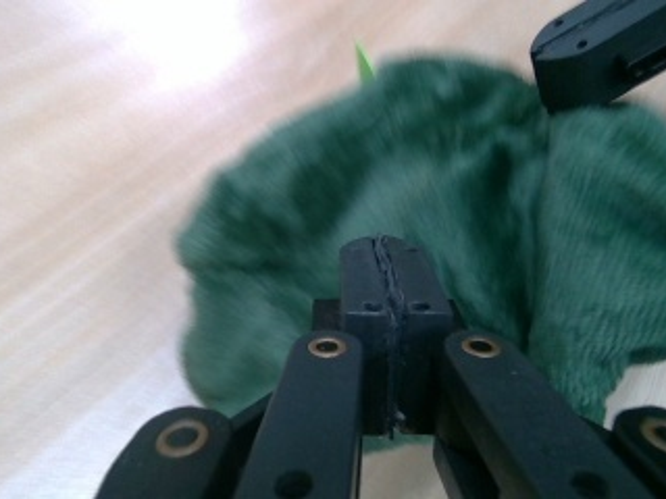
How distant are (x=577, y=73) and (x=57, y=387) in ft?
0.66

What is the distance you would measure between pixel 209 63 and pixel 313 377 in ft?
0.74

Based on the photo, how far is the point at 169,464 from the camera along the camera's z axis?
5.2 cm

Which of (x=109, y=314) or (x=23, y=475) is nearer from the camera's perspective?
(x=23, y=475)

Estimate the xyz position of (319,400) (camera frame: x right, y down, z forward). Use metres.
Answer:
(-0.002, 0.020, 0.059)

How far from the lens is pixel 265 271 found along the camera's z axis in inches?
5.25

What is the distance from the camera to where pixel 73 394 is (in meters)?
0.16

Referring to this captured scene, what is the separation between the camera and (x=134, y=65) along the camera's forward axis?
0.778 feet

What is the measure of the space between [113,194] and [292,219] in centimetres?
10.8

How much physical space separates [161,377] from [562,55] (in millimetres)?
172

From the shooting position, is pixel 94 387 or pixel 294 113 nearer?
pixel 94 387

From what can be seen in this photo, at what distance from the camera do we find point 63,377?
16.4 centimetres

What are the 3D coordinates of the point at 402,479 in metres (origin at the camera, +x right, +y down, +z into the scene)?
(0.025, 0.084, 0.164)

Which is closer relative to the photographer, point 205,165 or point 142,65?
point 205,165

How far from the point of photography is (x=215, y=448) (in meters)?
0.06

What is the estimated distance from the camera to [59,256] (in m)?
0.18

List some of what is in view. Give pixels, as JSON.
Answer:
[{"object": "green cloth", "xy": [473, 238]}]

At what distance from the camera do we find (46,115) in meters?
0.22
